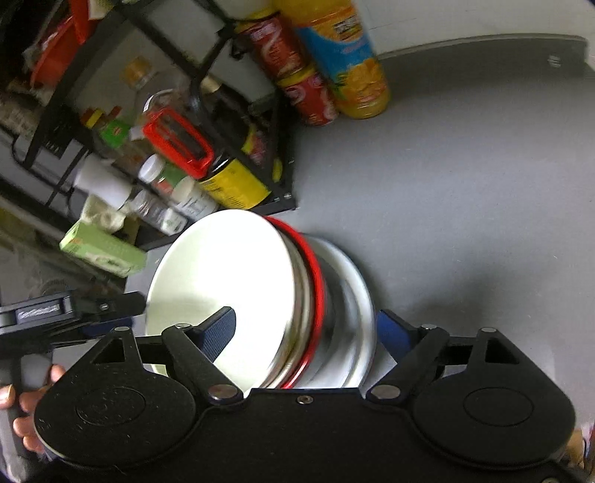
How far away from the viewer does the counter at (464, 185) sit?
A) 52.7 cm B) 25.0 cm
B
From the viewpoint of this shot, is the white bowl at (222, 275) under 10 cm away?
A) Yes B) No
B
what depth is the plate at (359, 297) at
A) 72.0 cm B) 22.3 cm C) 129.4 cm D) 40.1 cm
B
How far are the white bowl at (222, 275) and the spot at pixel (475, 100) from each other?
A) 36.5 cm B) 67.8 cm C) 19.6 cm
A
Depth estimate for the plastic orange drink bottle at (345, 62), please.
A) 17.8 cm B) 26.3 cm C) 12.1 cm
B
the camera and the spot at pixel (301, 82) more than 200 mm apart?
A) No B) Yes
B
